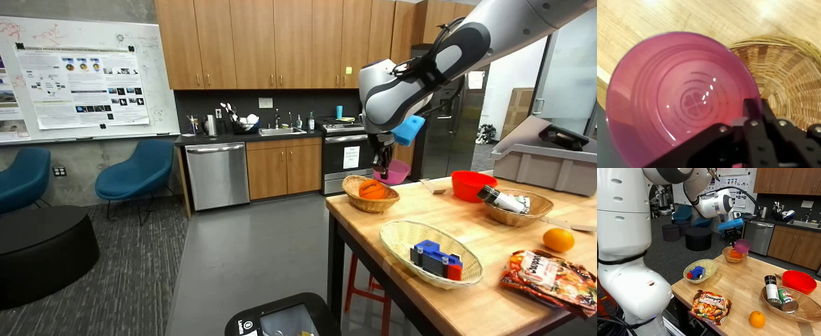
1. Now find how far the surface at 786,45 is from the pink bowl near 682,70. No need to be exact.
97 millimeters.
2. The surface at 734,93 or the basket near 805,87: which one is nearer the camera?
The surface at 734,93.
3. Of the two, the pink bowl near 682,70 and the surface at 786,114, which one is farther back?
The surface at 786,114.
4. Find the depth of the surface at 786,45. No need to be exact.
197 millimeters.
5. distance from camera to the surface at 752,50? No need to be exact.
229 millimeters.
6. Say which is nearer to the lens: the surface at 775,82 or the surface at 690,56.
The surface at 690,56.
